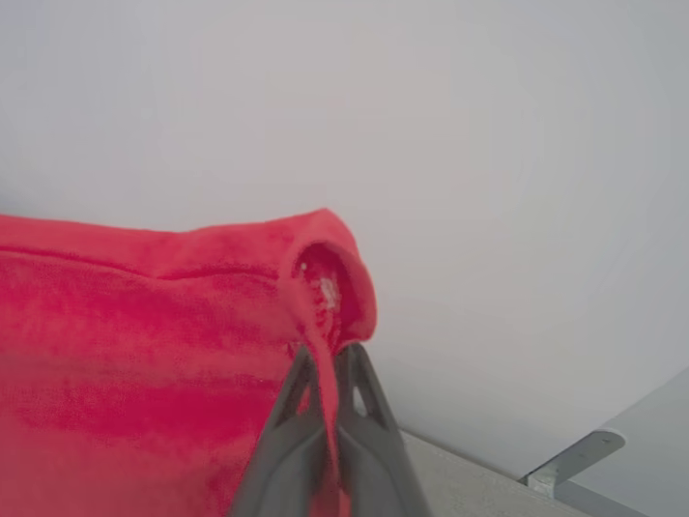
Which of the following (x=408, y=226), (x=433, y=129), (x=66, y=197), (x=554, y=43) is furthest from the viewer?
(x=66, y=197)

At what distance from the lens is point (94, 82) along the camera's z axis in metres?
0.395

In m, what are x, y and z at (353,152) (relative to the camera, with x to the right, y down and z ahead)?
(0.007, -0.084, 0.386)

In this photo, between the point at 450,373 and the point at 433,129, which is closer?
the point at 433,129

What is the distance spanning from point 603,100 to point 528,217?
103mm

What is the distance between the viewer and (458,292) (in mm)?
459

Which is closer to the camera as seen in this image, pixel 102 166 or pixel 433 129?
pixel 433 129

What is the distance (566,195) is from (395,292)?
0.180 m

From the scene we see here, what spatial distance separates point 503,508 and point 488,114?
32.0cm

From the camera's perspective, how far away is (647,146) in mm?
327

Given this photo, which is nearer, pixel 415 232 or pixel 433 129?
pixel 433 129

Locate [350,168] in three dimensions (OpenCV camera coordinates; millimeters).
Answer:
(5, -73, 397)

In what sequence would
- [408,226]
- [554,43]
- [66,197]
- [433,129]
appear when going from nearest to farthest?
[554,43]
[433,129]
[408,226]
[66,197]

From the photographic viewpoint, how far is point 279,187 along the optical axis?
1.403 ft

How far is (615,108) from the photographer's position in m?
0.318

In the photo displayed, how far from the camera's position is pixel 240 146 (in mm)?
407

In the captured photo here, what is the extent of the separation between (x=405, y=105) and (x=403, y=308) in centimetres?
21.7

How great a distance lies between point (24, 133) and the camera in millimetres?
453

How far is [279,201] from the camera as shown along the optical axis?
43.9 cm

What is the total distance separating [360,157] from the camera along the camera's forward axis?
388 mm

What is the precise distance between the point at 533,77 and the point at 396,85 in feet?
0.291

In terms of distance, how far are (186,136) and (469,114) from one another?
0.770 ft

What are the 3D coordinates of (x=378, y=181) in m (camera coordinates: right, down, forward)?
(0.028, -0.063, 0.399)
